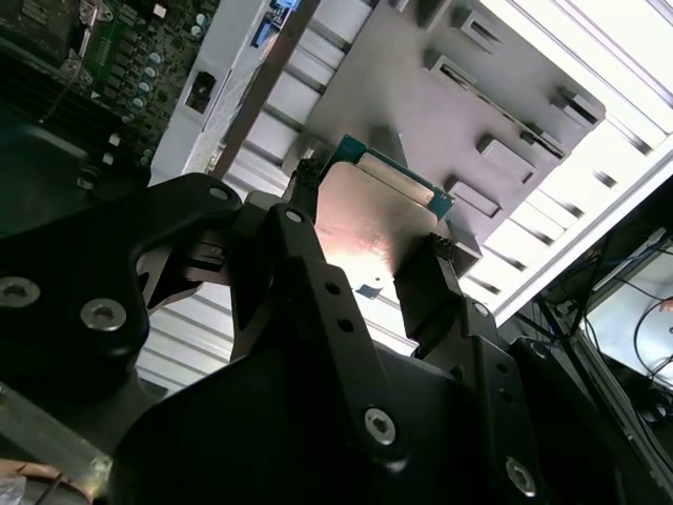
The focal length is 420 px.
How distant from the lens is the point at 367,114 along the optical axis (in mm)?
368

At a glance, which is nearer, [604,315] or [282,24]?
[282,24]

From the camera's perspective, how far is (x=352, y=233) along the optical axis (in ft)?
0.485

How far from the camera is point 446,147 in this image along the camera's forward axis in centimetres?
38.1

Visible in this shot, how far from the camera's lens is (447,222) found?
41.5 cm

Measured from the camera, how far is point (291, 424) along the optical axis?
0.066m

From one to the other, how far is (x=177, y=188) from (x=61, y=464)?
61 mm

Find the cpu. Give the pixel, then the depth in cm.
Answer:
(373, 216), 14.4 cm

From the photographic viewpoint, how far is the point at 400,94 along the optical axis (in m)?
0.358

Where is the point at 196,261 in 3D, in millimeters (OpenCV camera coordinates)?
(-34, 3, 103)

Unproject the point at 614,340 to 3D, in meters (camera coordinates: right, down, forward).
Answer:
(0.998, 0.320, 1.473)

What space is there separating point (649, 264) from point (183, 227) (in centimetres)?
156.5

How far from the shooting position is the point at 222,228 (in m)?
0.102

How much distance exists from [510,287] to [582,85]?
0.725 feet

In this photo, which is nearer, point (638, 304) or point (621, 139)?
point (621, 139)

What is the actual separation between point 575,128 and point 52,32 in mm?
441

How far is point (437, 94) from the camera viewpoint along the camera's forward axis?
0.356m

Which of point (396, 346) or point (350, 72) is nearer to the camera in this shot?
point (350, 72)
